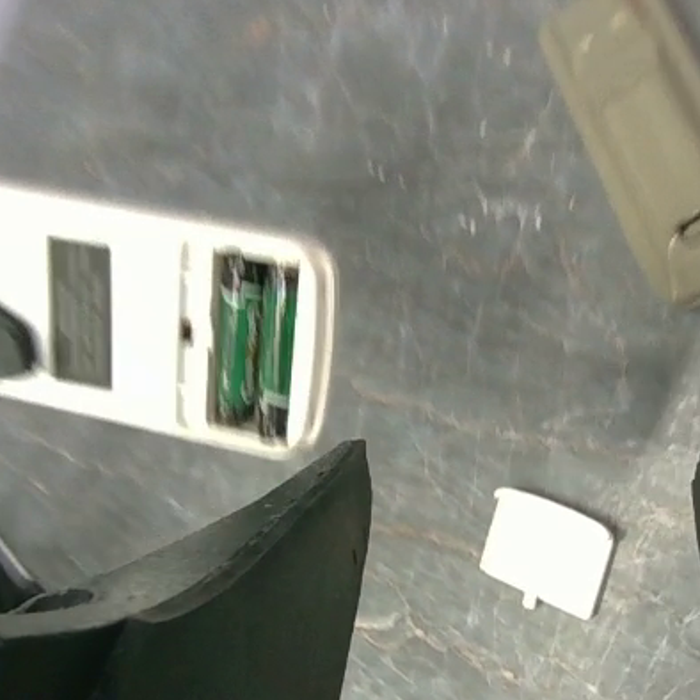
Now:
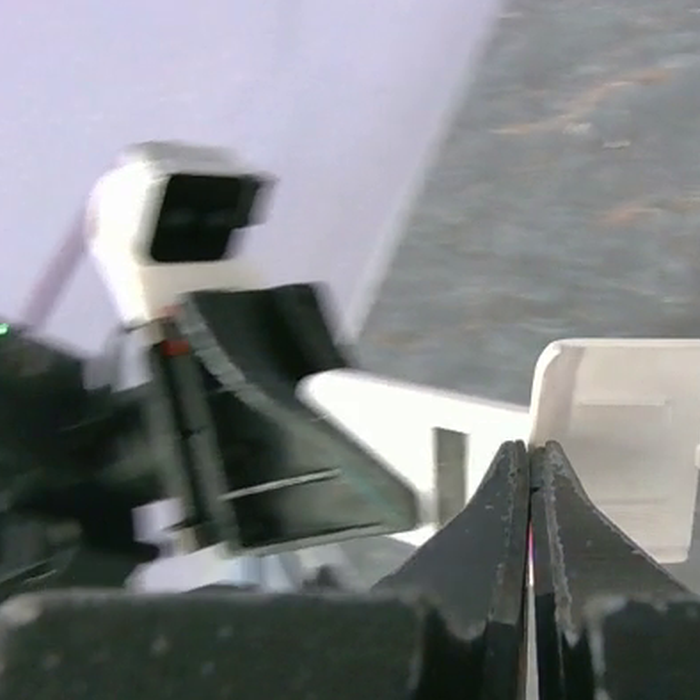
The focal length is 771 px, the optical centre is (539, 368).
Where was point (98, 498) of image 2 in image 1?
out of view
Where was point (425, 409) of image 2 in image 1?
moved
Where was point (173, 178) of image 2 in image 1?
out of view
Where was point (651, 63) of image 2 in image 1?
out of view
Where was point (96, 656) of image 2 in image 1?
on the gripper
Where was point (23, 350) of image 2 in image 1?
moved
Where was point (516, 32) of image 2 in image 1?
out of view
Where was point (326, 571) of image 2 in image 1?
out of view
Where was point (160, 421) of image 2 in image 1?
out of view
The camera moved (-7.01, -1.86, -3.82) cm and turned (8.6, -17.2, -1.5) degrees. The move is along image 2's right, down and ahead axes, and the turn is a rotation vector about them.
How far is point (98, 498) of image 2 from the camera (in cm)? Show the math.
In image 1: out of view, so can't triangulate
Depth: about 33.6 cm
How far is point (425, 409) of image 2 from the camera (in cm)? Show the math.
In image 1: it moved, so can't triangulate
Depth: about 25.2 cm
